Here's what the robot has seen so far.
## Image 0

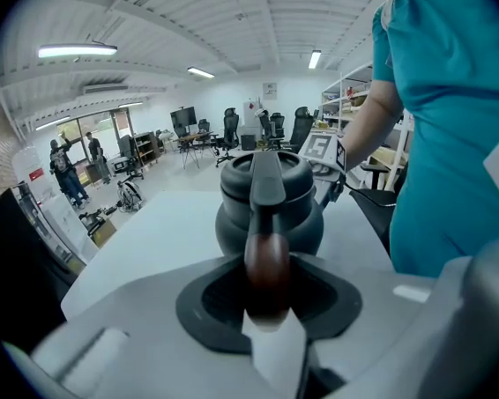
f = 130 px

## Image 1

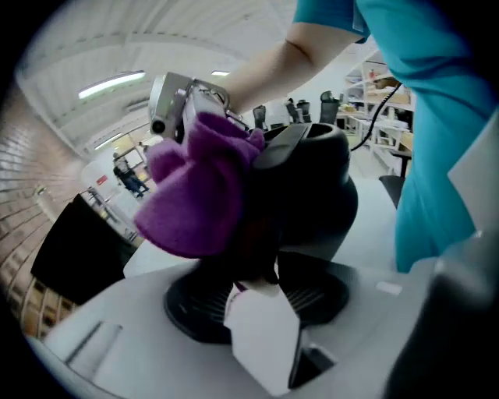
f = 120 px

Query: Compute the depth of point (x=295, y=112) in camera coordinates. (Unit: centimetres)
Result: approximately 260 centimeters
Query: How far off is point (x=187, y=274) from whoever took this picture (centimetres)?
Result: approximately 6 centimeters
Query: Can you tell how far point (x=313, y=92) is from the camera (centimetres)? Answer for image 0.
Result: approximately 316 centimeters
